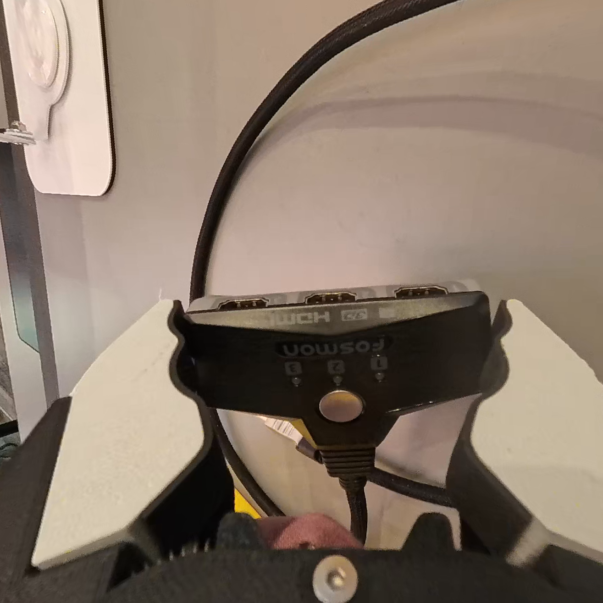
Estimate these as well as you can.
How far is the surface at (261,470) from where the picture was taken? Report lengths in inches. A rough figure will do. 10 inches
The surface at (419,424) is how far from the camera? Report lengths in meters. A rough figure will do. 0.17 meters
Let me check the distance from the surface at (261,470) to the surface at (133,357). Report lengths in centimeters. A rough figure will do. 18 centimeters
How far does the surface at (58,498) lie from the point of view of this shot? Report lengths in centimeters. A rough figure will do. 7 centimeters
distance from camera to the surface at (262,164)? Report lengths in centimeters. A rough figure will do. 21 centimeters
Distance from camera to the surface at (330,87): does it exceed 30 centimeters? No
